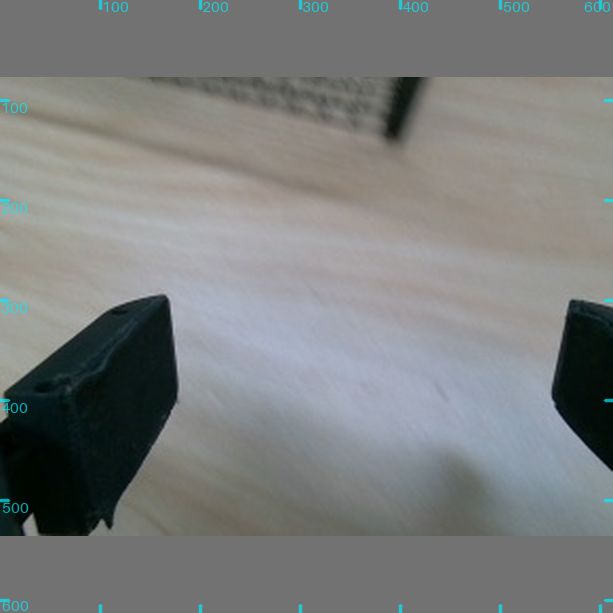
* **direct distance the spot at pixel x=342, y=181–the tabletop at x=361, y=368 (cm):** 8
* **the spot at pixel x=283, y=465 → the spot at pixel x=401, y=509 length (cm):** 3
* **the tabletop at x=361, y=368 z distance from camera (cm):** 13
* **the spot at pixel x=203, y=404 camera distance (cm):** 13
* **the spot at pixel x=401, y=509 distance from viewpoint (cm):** 11
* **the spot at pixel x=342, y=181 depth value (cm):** 17
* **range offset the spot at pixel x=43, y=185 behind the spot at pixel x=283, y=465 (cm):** 5
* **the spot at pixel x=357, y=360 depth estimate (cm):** 13
